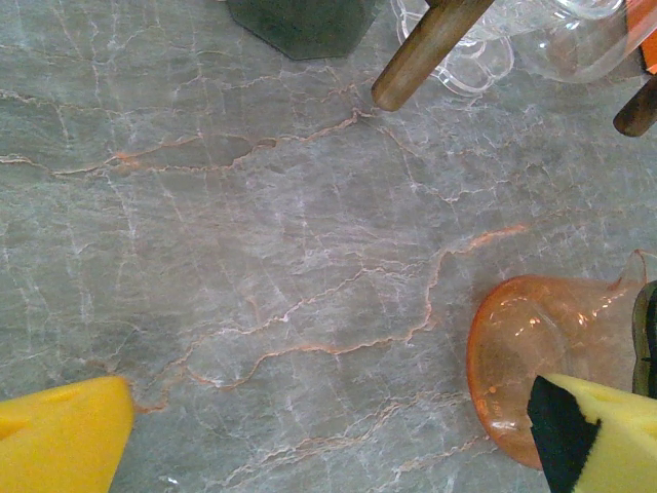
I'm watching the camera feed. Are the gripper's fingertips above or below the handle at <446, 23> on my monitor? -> The gripper's fingertips appear below the handle at <446, 23> in the frame.
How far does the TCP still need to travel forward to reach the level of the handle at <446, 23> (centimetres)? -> 12.4 cm along the approach axis.
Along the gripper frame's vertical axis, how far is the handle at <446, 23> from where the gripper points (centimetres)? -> The handle at <446, 23> is 8.4 cm up.
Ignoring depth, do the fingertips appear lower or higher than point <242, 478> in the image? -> The fingertips are higher in the image.
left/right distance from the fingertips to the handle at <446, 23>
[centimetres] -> 4.9 cm to the right, more or less.
